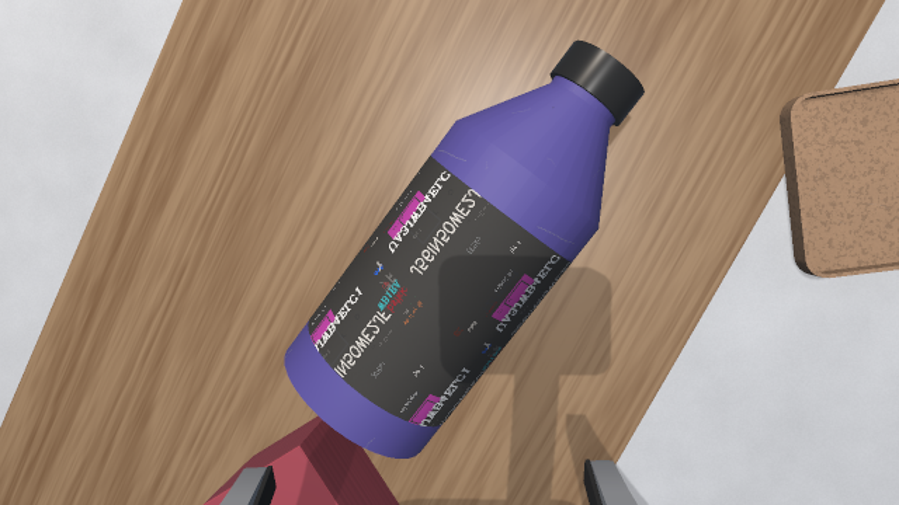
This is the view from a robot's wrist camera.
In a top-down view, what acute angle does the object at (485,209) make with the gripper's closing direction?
51 deg.

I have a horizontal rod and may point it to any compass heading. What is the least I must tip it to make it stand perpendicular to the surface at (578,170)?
48 deg.

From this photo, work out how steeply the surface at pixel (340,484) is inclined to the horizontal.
90 deg.

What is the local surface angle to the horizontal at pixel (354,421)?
9 deg.

